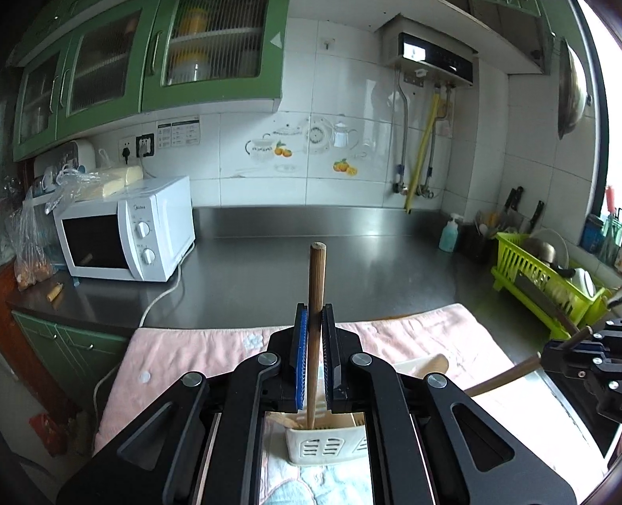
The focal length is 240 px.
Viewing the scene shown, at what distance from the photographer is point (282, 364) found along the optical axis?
0.267ft

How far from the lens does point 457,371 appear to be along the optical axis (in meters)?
0.370

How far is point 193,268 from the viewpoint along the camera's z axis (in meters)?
0.694

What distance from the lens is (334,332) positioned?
3.83 inches

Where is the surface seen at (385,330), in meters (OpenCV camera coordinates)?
(0.158, 0.166, 0.482)

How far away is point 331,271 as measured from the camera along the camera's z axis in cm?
74.0

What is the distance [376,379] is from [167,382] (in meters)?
0.410

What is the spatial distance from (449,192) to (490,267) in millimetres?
391

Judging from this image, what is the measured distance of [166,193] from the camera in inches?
22.44

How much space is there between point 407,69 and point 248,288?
95.1 cm

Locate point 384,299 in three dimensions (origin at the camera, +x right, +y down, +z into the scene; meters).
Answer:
(0.193, 0.123, 0.614)

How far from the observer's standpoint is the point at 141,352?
36.4cm

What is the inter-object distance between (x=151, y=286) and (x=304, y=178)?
0.657 m

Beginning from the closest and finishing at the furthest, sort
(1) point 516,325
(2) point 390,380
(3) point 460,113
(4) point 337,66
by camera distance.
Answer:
(2) point 390,380 → (1) point 516,325 → (4) point 337,66 → (3) point 460,113

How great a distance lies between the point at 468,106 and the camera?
2.455 ft

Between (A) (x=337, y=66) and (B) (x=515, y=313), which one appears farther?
(A) (x=337, y=66)

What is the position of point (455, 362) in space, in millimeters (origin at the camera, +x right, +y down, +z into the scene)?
(289, 221, 391)

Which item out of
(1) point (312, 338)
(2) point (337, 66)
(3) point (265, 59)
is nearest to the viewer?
(1) point (312, 338)

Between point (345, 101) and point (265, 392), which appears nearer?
point (265, 392)

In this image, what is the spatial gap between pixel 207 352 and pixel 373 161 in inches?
34.47

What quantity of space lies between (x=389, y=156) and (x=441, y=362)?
86.8 centimetres

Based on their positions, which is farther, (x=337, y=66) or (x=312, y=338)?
(x=337, y=66)

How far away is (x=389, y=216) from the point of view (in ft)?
3.321
